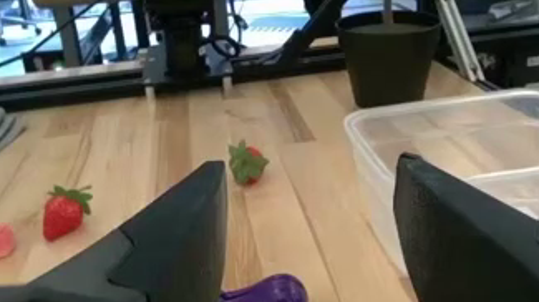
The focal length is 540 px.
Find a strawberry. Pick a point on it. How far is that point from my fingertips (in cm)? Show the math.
Where the fingertips would meet: at (307, 182), depth ≈ 11.0 cm
Strawberry: at (70, 199), depth ≈ 44.1 cm
Ahead = object depth − fingertip depth = 44.1 − 11.0 = 33.1 cm
Right of the fingertips ≈ -16.4 cm
Down from the fingertips ≈ 7.2 cm
Distance = √(ahead² + right² + down²) = √(33.1² + (-16.4)² + 7.2²) = 37.6 cm
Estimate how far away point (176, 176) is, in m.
0.519
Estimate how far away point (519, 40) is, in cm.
81.1
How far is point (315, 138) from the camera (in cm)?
57.4
